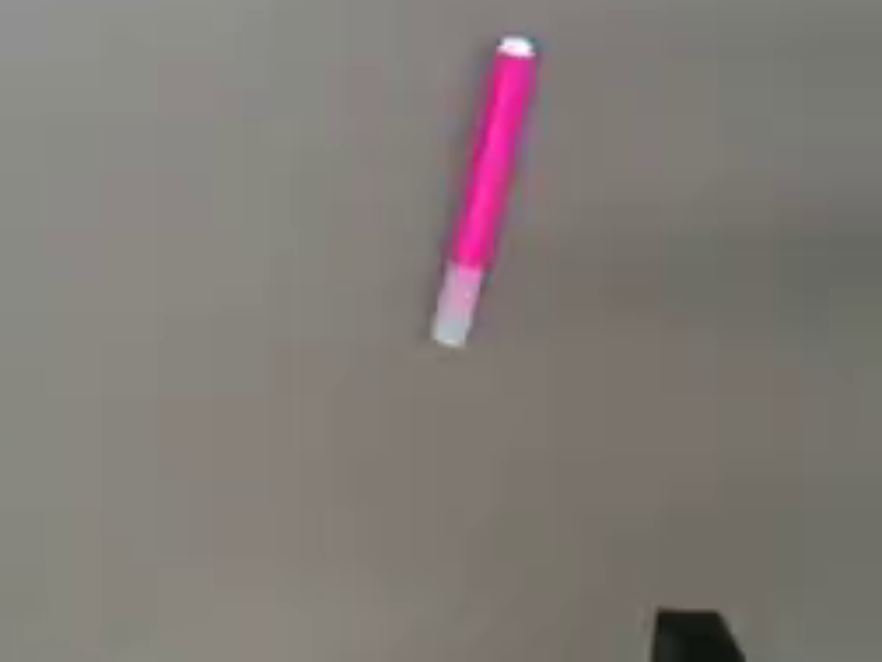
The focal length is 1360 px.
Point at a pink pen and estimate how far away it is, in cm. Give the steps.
Pixel: (477, 232)
Opposite edges: (450, 344), (521, 40)
Size in the image = sqrt((521 - 450)**2 + (344 - 40)**2) = 312 px
Actual size ~ 13.2 cm
Distance = focal length * actual size / size in the image = 1360 * 13.2 / 312 = 57.5 cm
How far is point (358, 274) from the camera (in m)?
0.58
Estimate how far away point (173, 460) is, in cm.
60.6
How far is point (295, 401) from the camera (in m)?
0.60
